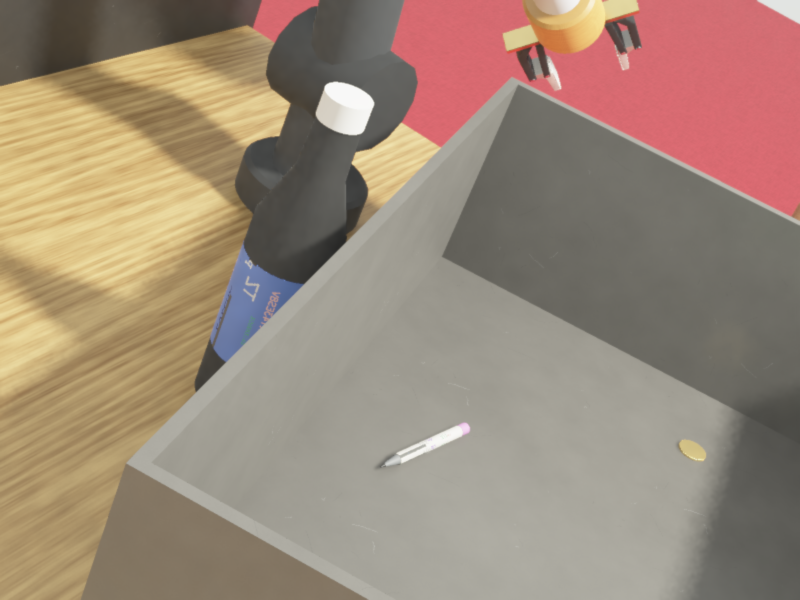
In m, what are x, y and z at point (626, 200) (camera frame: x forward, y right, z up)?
(1.113, 0.178, 0.078)

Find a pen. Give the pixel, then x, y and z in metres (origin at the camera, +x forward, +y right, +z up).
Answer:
[427,445], at (0.959, 0.019, -0.098)

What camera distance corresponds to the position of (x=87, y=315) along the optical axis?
0.961m

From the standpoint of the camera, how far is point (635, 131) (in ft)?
12.399

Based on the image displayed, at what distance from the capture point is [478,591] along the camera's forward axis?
87.0 cm

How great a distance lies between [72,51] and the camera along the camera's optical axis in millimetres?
1222

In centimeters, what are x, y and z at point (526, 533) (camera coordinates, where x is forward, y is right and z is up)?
(93.2, 8.3, -15.3)

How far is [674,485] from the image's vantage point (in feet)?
3.402

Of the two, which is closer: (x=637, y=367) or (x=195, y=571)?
(x=195, y=571)

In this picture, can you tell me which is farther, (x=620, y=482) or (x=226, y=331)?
(x=620, y=482)

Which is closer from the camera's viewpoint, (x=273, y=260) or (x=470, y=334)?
(x=273, y=260)

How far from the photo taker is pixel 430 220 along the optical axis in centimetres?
102.6

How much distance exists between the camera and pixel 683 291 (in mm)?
1128

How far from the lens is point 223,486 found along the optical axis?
78.9 centimetres

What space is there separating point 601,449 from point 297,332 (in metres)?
0.352

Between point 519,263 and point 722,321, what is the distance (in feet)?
0.556

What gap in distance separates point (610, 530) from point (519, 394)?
14.0cm

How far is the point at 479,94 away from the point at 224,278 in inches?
103.42
